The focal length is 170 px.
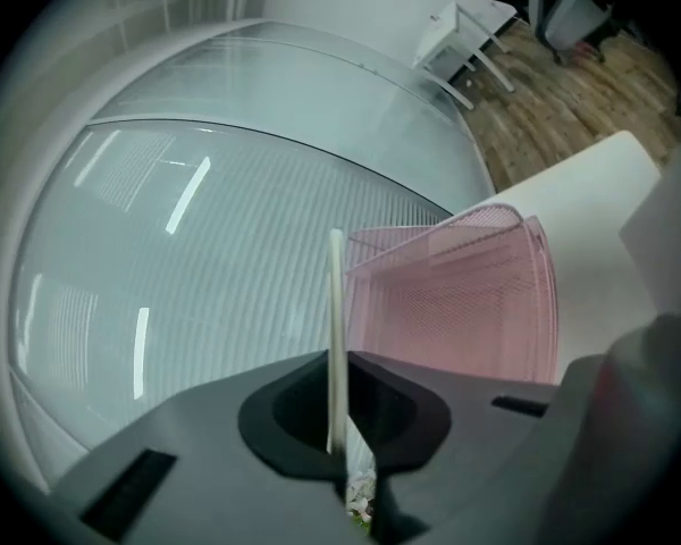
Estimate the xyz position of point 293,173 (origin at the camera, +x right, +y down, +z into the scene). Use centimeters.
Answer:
(-12.6, -26.7, 41.3)

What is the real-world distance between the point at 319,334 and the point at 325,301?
0.242ft

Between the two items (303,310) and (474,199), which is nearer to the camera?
(303,310)

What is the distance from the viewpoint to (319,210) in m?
0.417

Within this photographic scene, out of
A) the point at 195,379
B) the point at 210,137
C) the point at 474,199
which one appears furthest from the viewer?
the point at 474,199

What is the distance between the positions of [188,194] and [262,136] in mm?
271

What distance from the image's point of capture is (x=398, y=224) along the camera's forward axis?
50.3 cm

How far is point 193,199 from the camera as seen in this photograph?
312 mm

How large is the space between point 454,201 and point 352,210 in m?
0.536

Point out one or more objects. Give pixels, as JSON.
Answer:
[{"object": "organizer", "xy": [464, 299]}, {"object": "notebook", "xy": [336, 321]}]

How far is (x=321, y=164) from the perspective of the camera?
44.9 cm

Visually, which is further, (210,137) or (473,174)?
(473,174)

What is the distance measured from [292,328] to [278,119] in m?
0.631

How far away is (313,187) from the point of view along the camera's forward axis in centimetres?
42.5

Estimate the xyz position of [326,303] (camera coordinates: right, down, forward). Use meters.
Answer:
(-0.032, 0.070, 0.379)

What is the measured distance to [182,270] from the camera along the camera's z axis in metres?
0.282

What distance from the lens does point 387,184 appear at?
522 millimetres

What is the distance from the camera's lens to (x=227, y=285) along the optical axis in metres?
0.313
